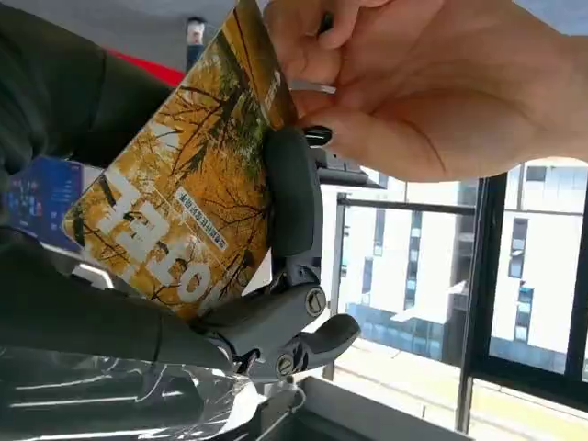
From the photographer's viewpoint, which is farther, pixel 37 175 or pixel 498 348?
pixel 37 175

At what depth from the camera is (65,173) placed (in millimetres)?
4920

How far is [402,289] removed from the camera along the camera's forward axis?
371.5 cm

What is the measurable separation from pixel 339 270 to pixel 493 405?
1.751 metres

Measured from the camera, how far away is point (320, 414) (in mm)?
2983

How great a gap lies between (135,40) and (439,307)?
10.701ft

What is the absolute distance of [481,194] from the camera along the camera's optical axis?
3.035 m

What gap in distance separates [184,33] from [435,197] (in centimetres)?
241.6

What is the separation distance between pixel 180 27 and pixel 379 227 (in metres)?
2.388

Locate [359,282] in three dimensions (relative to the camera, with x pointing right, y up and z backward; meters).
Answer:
(0.644, -0.612, -3.930)

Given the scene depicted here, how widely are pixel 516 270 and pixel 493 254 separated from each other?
26.8cm

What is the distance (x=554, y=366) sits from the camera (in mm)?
2900

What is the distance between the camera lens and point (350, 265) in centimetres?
396.7

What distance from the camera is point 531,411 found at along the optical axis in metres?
3.195

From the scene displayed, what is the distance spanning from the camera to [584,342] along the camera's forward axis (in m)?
2.741

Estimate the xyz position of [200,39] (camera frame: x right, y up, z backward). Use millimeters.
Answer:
(-596, 1152, -2523)

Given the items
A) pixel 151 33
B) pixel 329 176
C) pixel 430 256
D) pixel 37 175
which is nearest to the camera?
pixel 329 176

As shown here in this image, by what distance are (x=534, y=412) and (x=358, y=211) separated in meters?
2.201

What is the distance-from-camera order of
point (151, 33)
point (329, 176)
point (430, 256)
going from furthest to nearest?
point (430, 256) → point (151, 33) → point (329, 176)

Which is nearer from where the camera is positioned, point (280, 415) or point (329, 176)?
point (329, 176)

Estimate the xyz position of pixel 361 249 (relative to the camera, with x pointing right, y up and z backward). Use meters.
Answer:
(0.658, -0.285, -3.913)

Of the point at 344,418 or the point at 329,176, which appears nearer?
the point at 329,176

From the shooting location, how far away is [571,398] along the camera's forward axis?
8.428 ft
